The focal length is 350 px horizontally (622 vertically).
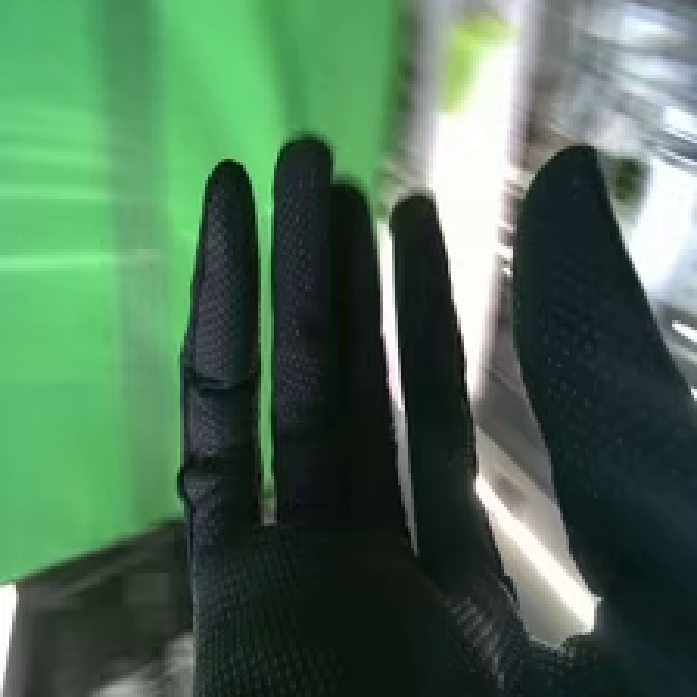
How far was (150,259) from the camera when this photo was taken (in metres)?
1.060

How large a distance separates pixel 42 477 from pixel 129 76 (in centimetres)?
70.7

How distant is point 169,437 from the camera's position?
123.1cm

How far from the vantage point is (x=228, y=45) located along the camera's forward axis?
1028mm

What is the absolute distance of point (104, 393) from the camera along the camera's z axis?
107.3 cm

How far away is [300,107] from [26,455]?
998 millimetres

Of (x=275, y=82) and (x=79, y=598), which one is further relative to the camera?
(x=79, y=598)

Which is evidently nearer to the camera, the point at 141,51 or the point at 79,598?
the point at 141,51

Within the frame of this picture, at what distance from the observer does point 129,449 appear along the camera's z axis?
3.803 feet

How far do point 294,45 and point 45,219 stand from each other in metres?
0.740

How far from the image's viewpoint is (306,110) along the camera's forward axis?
119.9 cm

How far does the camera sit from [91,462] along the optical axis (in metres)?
1.100

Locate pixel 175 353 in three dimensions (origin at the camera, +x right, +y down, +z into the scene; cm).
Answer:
(-59.0, 1.3, 117.3)

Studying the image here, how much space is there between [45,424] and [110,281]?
0.294 m

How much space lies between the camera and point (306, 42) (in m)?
1.148

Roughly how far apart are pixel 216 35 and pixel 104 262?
0.485 metres

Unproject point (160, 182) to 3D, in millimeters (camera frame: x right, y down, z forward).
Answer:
(-559, -270, 1020)

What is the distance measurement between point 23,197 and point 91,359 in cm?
28.8

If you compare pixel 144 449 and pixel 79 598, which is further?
pixel 79 598

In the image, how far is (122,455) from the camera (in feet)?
3.781

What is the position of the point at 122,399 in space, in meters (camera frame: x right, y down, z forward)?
(-0.729, 0.096, 1.111)
